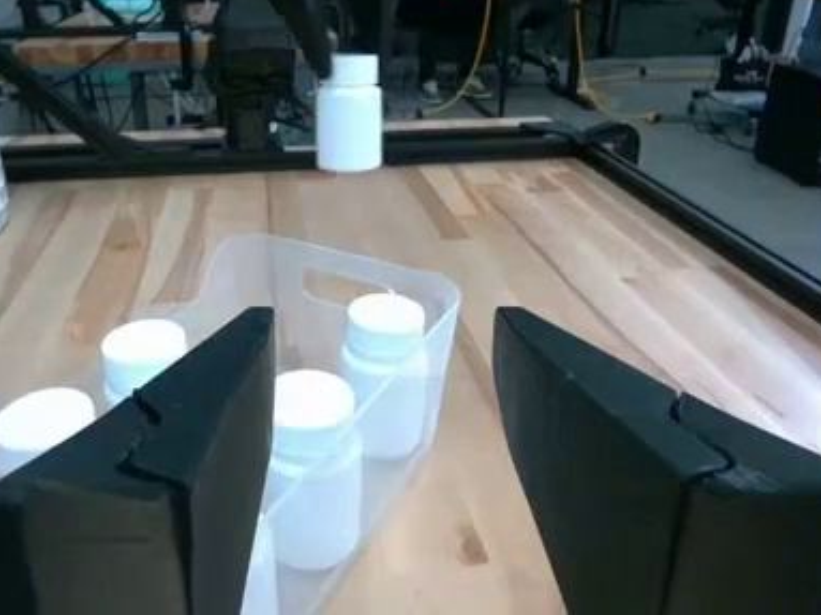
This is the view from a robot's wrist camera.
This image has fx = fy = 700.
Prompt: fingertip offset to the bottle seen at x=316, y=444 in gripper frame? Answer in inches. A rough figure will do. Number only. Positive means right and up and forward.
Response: (-1, -4, 4)

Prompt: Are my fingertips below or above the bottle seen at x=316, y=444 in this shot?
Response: above

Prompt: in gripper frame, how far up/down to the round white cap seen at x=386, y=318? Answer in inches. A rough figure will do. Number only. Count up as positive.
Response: -4

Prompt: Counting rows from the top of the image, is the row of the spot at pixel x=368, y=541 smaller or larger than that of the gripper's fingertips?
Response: larger

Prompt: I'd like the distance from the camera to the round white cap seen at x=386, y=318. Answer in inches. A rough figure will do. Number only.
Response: 12

